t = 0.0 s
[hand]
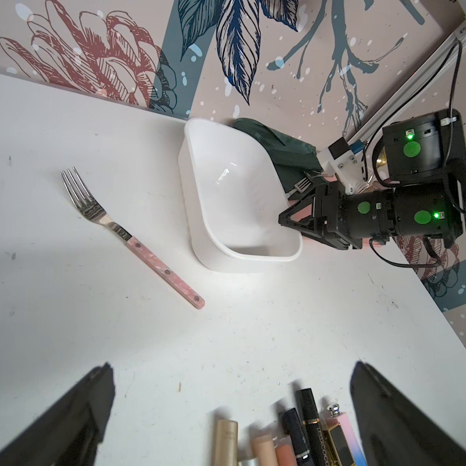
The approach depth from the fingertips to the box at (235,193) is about 38.6cm.
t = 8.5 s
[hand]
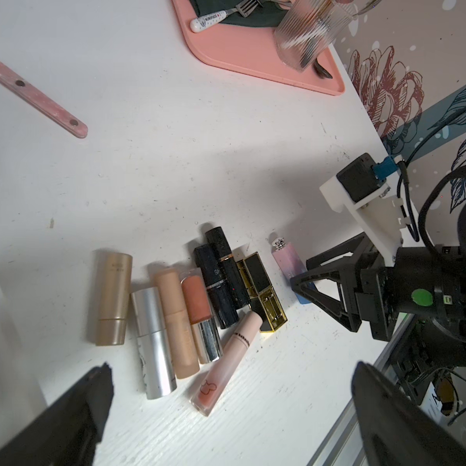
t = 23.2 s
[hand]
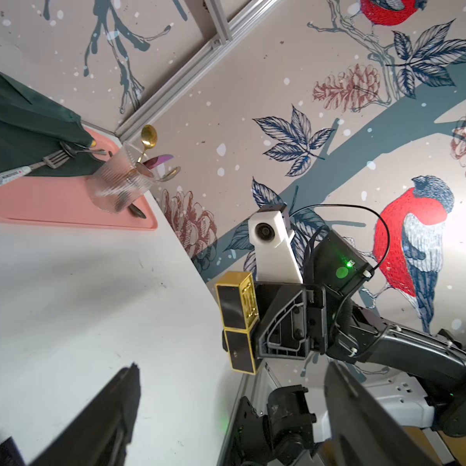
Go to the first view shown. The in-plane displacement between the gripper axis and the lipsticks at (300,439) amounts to 7.1cm right and 22.2cm down.
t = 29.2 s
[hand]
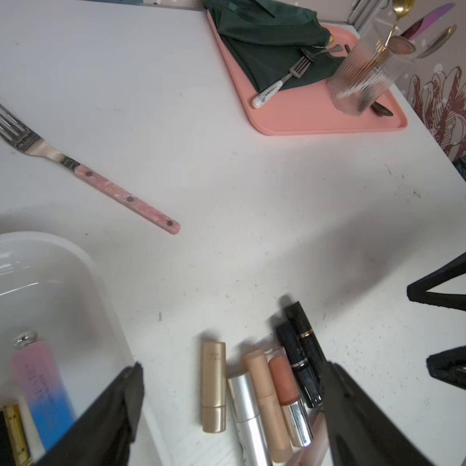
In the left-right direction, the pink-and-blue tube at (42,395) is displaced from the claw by 13.0cm left.
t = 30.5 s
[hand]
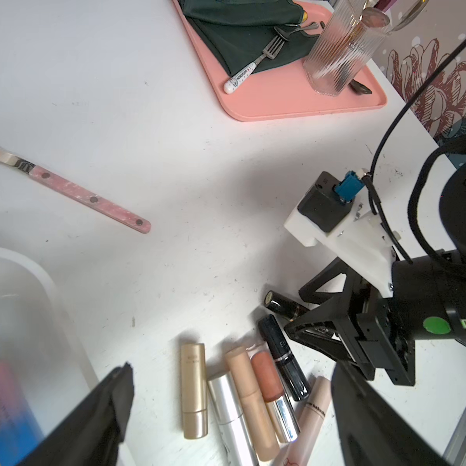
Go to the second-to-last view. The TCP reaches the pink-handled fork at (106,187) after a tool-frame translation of 12.7cm left, 0.2cm up and 19.1cm forward.
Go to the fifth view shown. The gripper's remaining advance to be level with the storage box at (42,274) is 7.2cm.
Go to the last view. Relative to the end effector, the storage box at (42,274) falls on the left.
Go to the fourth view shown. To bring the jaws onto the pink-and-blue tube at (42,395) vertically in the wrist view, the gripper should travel 8.8cm down.
